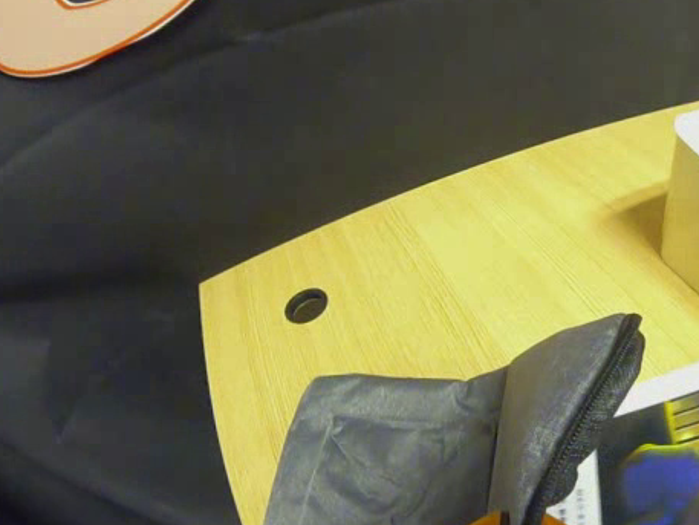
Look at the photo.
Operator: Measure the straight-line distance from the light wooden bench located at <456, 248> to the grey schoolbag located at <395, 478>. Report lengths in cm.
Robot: Around 34.3 cm
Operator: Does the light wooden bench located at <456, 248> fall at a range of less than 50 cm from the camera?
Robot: No
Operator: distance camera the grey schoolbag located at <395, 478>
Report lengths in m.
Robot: Around 0.360 m
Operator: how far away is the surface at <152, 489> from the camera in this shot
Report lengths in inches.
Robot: Around 27.5 in
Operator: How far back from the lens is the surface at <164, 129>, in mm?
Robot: Around 545 mm
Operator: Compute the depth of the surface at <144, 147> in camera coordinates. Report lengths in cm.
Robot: Around 55.2 cm
